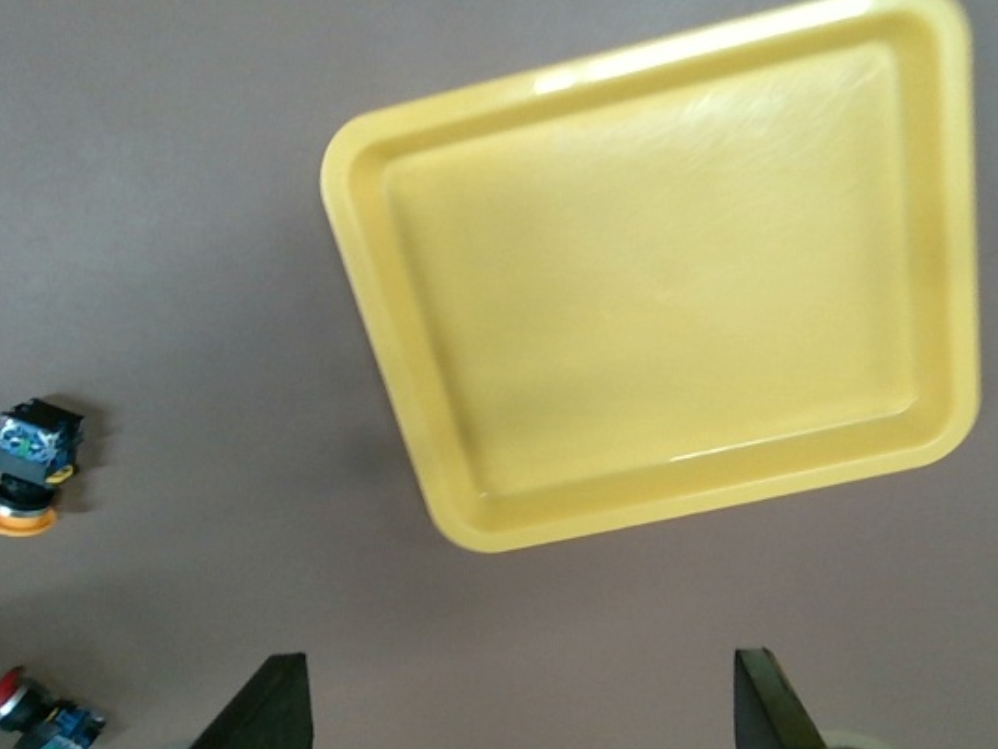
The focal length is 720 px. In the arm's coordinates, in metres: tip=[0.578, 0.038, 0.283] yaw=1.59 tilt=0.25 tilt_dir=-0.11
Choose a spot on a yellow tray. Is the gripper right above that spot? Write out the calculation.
Yellow tray: at (669, 250)
Where the gripper would land: (561, 333)
Offset right in the picture ≈ 0.062 m
Offset up in the picture ≈ 0.049 m
Picture right, in the arm's axes = (cos(yaw), sin(yaw)) = (cos(1.59), sin(1.59)) = (-0.019, 1.000)
Picture up, in the arm's axes = (-sin(yaw), cos(yaw)) = (-1.000, -0.019)
Move = offset right * picture right + offset up * picture up = 0.062 * (-0.019, 1.000) + 0.049 * (-1.000, -0.019) = (-0.050, 0.061) m
Target = tip + move = (0.578, 0.038) + (-0.050, 0.061) = (0.528, 0.099) m
Distance to move = sqrt((-0.050)^2 + 0.061^2) = 0.079 m
Lined up (within 0.02 m)? 0.079 >= 0.02, so no
